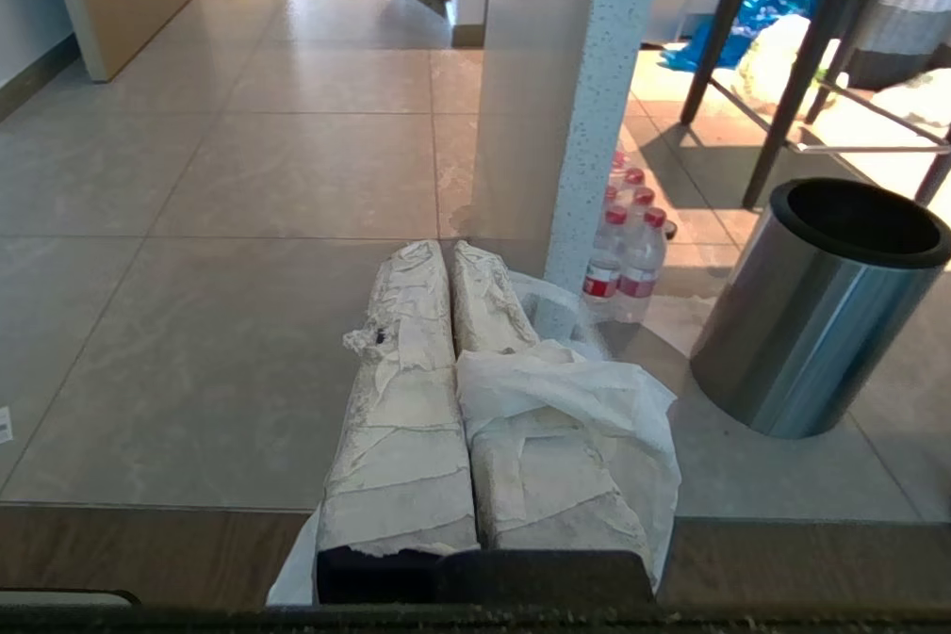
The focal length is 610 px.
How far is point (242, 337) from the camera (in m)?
1.059
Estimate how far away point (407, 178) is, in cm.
146.8
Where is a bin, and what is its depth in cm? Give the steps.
Position in the image: (825, 314)
Opposite edges: (729, 416), (886, 189)
Apparent size = sqrt((886 - 729)^2 + (416 - 189)^2) = 276 px
True size ≈ 37.6 cm
Distance = focal length * true size / apparent size = 610 * 37.6 / 276 = 83.1 cm
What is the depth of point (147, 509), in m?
0.812
